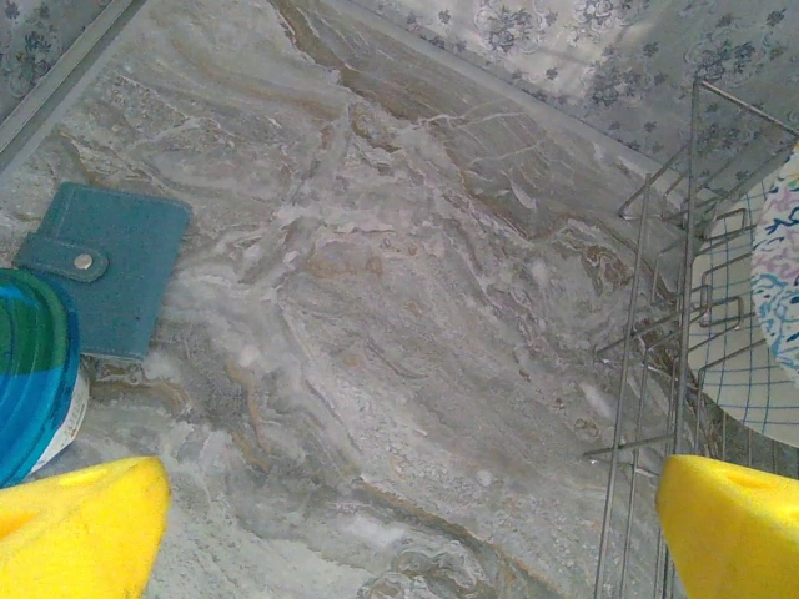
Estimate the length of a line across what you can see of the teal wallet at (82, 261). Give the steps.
Actual size: about 8.1 cm
Opposite edges: (24, 243), (164, 287)
Size in pixels = sqrt((164 - 24)^2 + (287 - 243)^2) = 147 px
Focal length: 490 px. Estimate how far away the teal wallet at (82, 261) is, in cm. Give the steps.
Depth = focal length * actual size / size in pixels = 490 * 8.1 / 147 = 27.0 cm
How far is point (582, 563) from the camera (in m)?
0.334
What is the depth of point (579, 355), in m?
0.391
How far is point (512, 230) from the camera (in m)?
0.412
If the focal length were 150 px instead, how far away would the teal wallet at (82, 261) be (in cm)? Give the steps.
Depth = focal length * actual size / size in pixels = 150 * 8.1 / 147 = 8.3 cm
